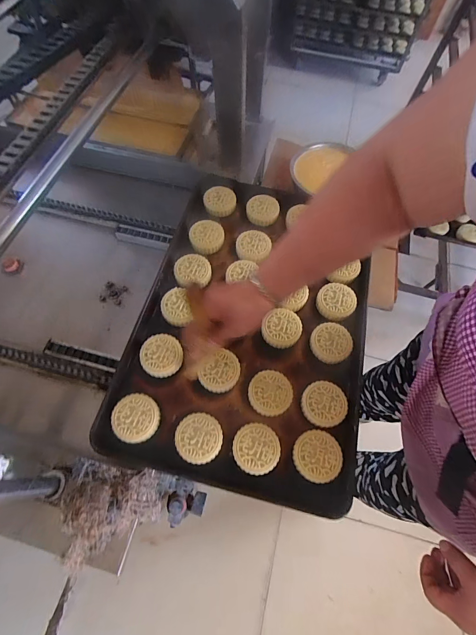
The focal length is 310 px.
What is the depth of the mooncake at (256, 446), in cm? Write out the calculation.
Endpoints: (256, 423), (256, 476)
True size ≈ 8.2 cm
Size in pixels = 476 − 423 = 53 px
Depth = focal length × true size ÷ size in pixels = 310 × 8.2 ÷ 53 = 48.0 cm
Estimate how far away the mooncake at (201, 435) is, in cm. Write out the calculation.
Endpoints: (198, 412), (198, 465)
True size ≈ 8.2 cm
Size in pixels = 465 − 412 = 53 px
Depth = focal length × true size ÷ size in pixels = 310 × 8.2 ÷ 53 = 48.0 cm
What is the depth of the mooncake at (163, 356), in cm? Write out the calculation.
Endpoints: (161, 333), (161, 378)
True size ≈ 7.8 cm
Size in pixels = 378 − 333 = 45 px
Depth = focal length × true size ÷ size in pixels = 310 × 7.8 ÷ 45 = 53.7 cm
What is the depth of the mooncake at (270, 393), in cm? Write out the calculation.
Endpoints: (270, 370), (270, 417)
True size ≈ 7.8 cm
Size in pixels = 417 − 370 = 47 px
Depth = focal length × true size ÷ size in pixels = 310 × 7.8 ÷ 47 = 51.4 cm
